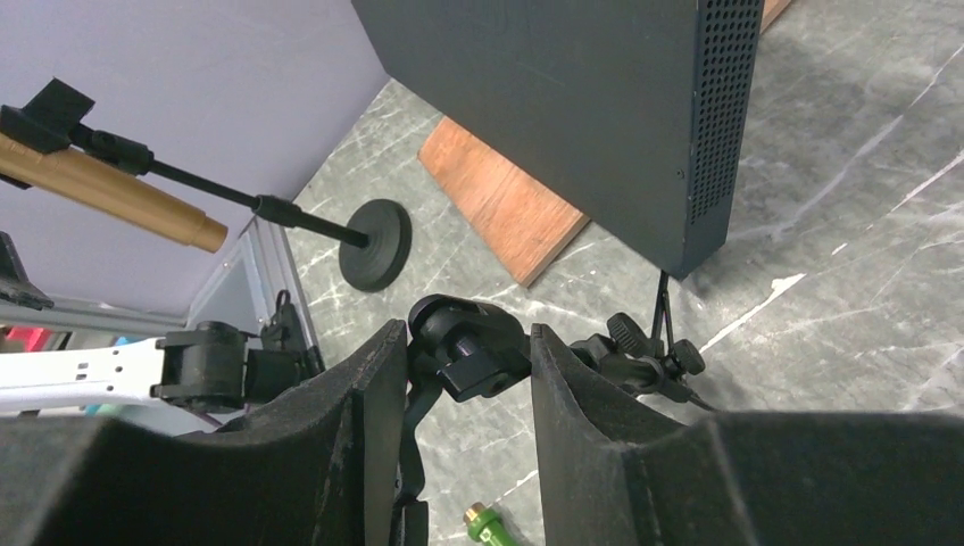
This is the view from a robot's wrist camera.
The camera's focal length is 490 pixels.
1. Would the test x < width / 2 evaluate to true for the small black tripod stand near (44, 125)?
yes
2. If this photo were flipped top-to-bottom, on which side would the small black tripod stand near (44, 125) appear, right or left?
left
